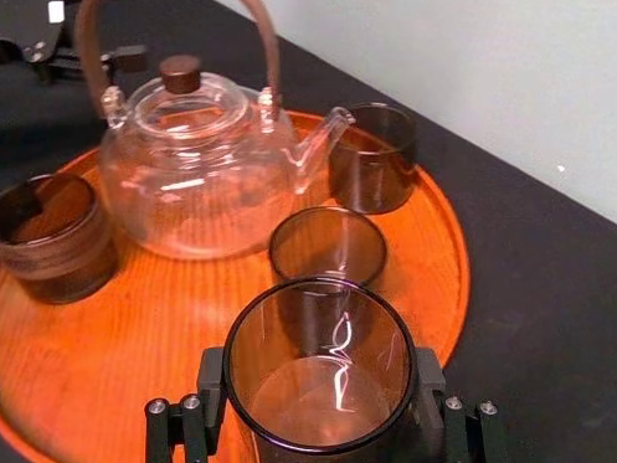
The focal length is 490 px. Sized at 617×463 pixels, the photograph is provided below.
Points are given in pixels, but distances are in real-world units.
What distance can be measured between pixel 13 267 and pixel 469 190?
33.2 centimetres

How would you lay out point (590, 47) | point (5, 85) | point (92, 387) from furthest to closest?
point (5, 85)
point (590, 47)
point (92, 387)

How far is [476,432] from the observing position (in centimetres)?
15.1

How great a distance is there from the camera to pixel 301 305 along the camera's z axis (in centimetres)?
19.5

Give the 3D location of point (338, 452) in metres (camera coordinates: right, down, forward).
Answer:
(0.009, 0.069, 0.155)

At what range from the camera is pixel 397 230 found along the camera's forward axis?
0.361 meters

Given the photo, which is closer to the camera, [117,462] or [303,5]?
[117,462]

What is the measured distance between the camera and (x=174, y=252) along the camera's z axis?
1.076ft

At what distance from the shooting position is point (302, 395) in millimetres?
199

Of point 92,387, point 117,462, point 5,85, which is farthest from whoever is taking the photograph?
point 5,85

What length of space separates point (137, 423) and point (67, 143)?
310mm

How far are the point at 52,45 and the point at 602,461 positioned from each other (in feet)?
1.333

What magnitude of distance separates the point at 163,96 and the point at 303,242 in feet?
0.429

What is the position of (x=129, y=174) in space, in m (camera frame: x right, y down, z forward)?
(-0.114, -0.037, 0.310)

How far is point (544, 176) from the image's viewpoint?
41.5 centimetres

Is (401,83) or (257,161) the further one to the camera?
(401,83)

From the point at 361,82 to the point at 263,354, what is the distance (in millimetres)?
416

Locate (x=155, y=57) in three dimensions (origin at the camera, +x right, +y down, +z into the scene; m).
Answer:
(-0.189, -0.216, 0.595)

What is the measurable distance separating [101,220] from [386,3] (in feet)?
1.129

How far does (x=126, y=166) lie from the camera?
31.1 centimetres

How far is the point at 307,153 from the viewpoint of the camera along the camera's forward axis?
0.337 m

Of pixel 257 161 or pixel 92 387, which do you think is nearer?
pixel 92 387

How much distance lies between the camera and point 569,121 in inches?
14.76
